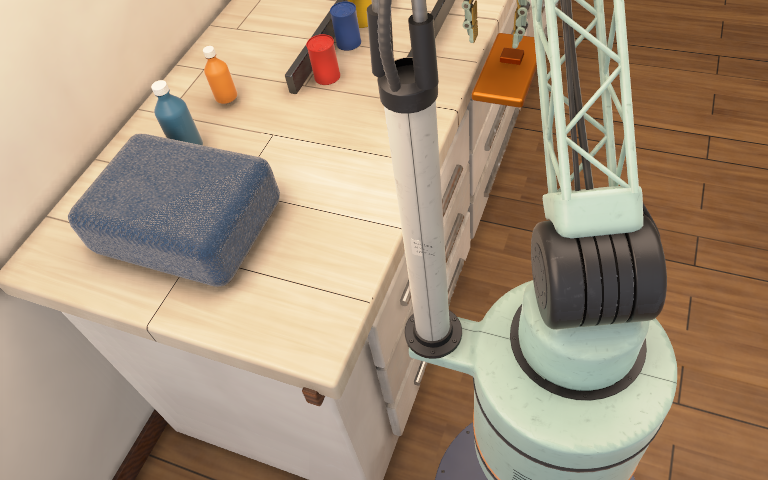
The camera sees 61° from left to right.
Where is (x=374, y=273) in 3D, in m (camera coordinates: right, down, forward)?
(-0.018, 0.063, 1.224)

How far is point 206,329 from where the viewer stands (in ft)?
3.902

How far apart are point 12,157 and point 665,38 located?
2.705 meters

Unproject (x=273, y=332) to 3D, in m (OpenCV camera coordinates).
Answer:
(-0.200, 0.167, 1.169)

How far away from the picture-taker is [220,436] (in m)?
1.857

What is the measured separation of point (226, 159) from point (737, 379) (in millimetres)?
1623

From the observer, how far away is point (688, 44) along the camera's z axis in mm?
2892

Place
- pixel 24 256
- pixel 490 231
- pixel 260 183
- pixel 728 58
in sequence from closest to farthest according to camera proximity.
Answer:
pixel 260 183 < pixel 24 256 < pixel 490 231 < pixel 728 58

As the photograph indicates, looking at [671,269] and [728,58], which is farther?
[728,58]

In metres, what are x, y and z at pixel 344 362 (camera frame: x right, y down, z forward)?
(-0.068, 0.212, 1.119)

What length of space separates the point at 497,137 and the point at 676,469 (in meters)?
1.159

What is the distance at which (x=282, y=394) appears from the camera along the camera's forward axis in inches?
53.12

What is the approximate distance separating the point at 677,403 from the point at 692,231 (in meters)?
0.668

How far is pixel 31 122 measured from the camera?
1347 millimetres

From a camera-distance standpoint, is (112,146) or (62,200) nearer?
(62,200)

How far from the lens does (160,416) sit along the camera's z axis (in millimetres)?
2001

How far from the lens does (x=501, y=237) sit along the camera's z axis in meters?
2.352

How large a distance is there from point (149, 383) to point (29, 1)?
0.938m

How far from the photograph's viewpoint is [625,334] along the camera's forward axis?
33.16 inches

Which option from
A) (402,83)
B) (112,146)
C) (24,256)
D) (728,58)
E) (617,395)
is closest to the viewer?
(402,83)

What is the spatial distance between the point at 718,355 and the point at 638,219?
146.8cm

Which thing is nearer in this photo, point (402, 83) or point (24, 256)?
point (402, 83)

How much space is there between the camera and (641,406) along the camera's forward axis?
895 millimetres
